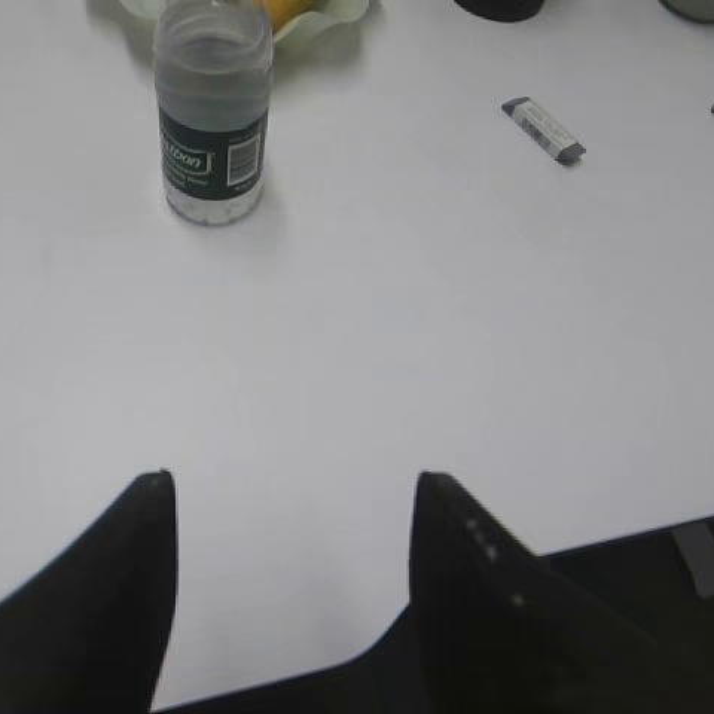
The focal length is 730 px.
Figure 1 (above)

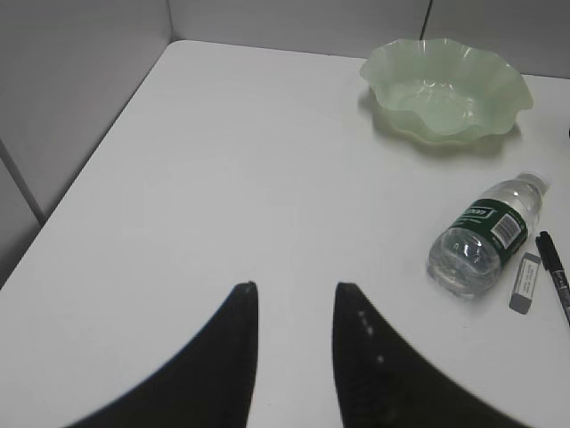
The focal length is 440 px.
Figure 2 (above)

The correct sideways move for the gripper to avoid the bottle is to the left.
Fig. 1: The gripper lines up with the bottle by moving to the left.
